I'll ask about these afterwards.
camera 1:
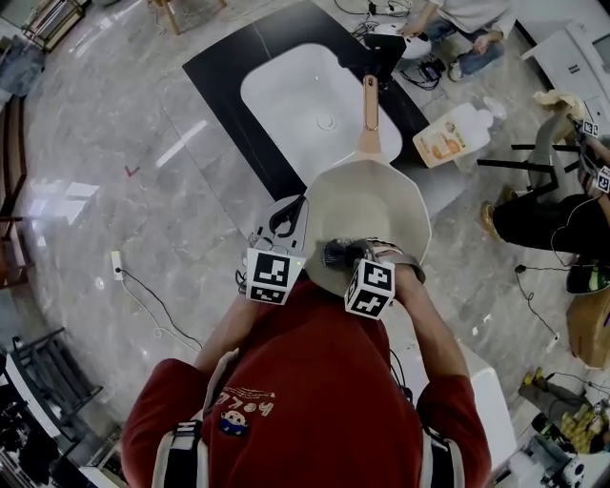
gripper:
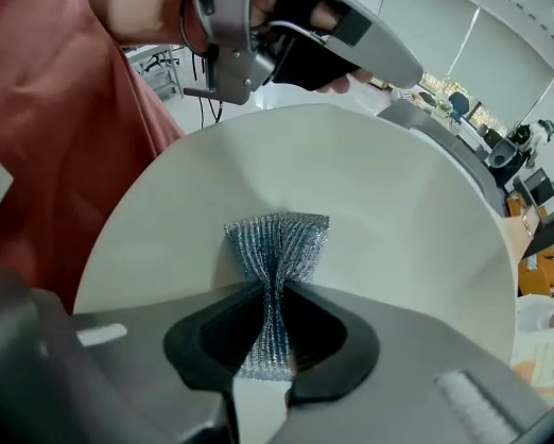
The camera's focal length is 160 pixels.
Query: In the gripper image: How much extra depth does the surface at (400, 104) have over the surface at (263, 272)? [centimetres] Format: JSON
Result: {"estimate_cm": 25.2}
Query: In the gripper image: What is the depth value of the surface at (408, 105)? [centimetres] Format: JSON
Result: {"estimate_cm": 37.0}
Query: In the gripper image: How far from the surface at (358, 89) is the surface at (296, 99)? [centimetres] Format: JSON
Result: {"estimate_cm": 133.5}
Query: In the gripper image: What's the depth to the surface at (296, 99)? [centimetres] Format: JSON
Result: {"estimate_cm": 195.5}
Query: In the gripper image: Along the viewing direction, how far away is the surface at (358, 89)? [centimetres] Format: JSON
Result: {"estimate_cm": 215.0}
